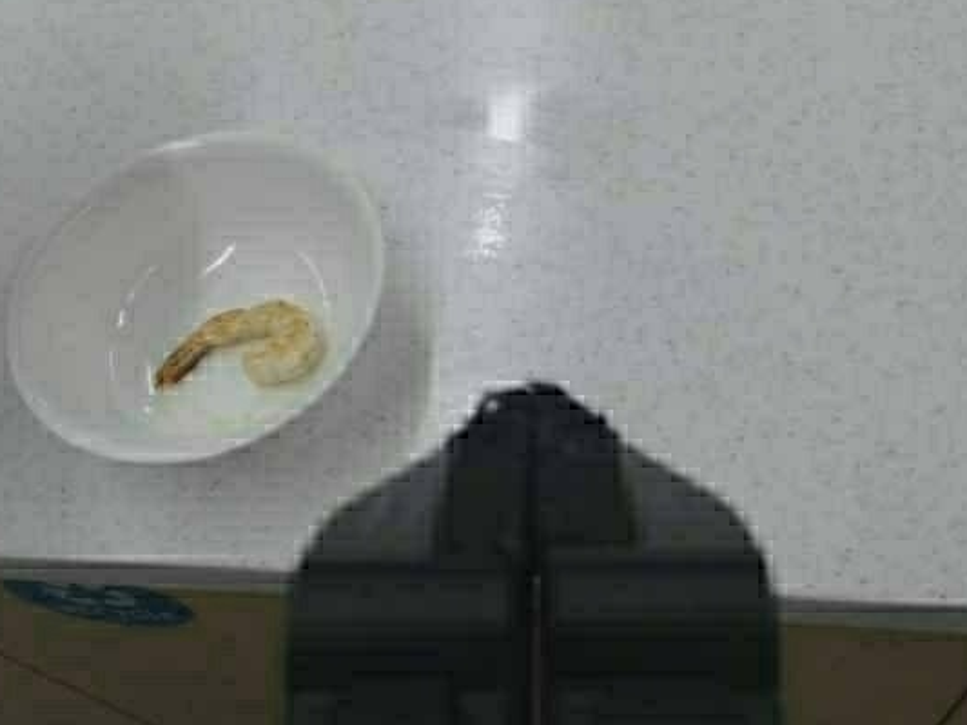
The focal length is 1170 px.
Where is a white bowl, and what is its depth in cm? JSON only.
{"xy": [218, 222], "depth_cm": 46.7}
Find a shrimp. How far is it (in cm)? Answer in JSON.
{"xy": [285, 352], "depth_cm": 42.9}
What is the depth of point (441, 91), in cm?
50.5
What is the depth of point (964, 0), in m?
0.497
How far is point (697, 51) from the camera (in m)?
0.500
